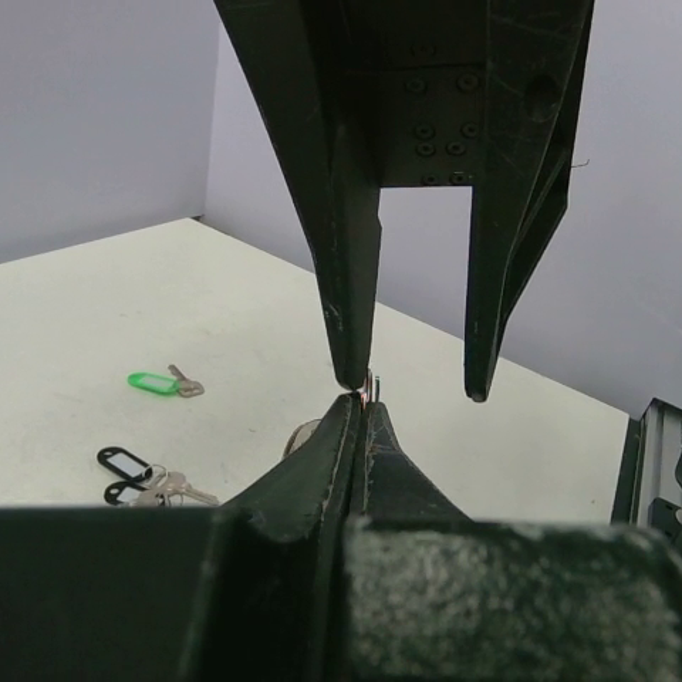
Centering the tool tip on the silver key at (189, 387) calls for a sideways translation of eighteen centimetres to the left.
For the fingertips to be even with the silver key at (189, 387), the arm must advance twenty-two centimetres.
